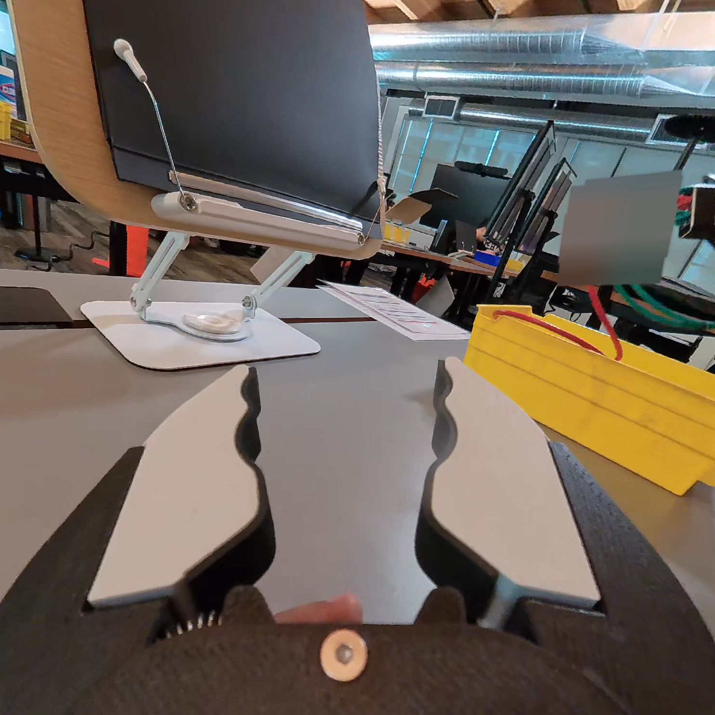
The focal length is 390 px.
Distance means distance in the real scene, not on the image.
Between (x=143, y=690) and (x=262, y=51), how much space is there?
0.42 metres

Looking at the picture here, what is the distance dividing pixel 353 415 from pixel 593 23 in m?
5.43

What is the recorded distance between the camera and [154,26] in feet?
0.91

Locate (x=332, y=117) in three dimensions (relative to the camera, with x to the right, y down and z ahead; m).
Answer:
(-0.026, -0.233, 0.408)

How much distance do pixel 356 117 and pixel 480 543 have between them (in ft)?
1.54

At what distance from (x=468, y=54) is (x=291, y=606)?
20.697ft

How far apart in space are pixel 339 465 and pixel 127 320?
0.28 metres

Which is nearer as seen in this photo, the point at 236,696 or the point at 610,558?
the point at 236,696

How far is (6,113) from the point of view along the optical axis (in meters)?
1.23

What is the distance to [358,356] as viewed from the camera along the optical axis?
0.51 m

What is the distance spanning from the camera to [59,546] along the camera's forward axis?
6.4cm

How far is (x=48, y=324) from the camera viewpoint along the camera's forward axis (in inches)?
14.23

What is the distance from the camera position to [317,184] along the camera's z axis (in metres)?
0.39

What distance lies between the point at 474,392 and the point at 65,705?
3.94 inches

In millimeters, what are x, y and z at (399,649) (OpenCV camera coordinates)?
(5, 38, 47)

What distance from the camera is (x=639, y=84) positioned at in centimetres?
442.1

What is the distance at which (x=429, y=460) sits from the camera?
0.32 meters

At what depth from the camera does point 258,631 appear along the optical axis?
4.9cm

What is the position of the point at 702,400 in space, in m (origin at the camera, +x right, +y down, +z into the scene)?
(0.322, 0.044, 0.365)
